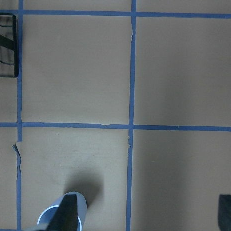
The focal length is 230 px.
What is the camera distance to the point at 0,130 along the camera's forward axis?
517mm

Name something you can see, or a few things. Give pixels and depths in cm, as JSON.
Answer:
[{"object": "cup", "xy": [81, 207], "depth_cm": 45.6}]

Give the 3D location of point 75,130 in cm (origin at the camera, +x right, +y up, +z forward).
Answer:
(-8.6, -3.2, 50.6)

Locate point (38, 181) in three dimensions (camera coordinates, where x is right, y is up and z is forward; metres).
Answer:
(-0.168, -0.144, 0.515)

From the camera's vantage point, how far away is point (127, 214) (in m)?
0.505

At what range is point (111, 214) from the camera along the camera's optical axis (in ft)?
1.664

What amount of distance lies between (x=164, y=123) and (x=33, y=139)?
28.8 cm

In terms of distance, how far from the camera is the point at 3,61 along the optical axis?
1.646 feet

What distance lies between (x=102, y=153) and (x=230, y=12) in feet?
1.327

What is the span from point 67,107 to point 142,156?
0.642 ft

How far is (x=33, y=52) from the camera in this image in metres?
0.506

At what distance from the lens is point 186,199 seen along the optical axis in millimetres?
496

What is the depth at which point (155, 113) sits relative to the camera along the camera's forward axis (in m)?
0.494

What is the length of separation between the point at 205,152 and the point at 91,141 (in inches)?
9.77

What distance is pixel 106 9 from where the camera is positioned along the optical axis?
49.4cm
